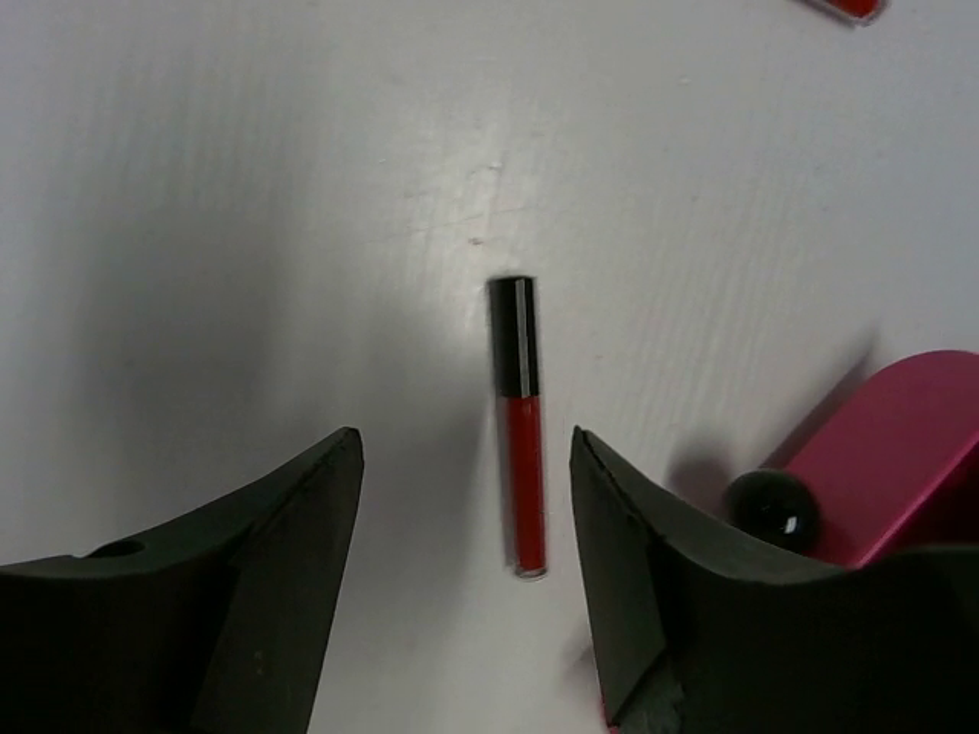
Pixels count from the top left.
What's the approach distance from the fingertips to the black knob? About 0.8 centimeters.
So is the black knob left of the fingers, or right of them? Right.
